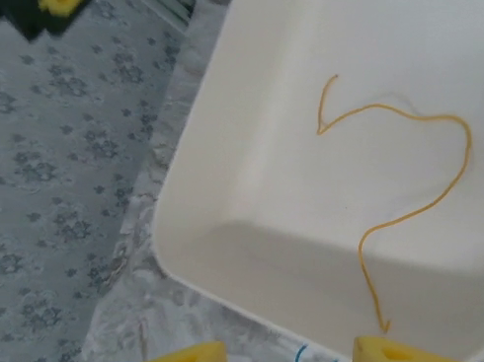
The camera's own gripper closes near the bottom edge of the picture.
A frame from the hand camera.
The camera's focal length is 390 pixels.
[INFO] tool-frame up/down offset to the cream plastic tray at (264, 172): down: 1.8 in
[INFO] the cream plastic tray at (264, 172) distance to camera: 13.9 in
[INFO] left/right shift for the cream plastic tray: left: 0.7 in
